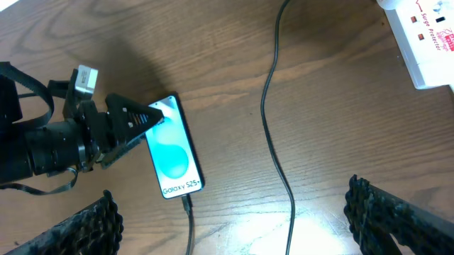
**Whether the phone at (174, 159) is to the gripper's right.**
No

**I'd like the distance from the camera to the phone at (174, 159).**
Approximately 37 centimeters

